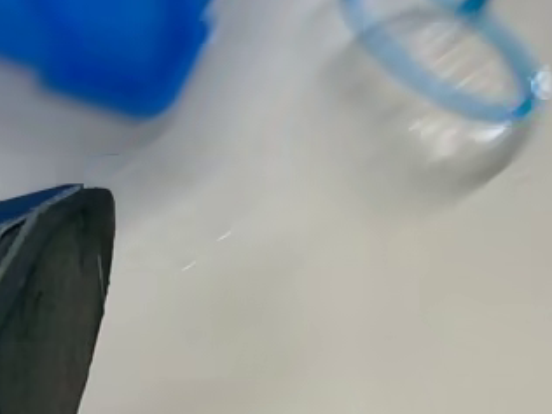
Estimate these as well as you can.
measured depth of the point at (343, 144): 0.238 meters
farther item, the point at (517, 149) vs the point at (74, 240): the point at (517, 149)
viewer distance to the point at (289, 79): 0.251 meters
more distant of the point at (103, 280) / the point at (378, 187): the point at (378, 187)
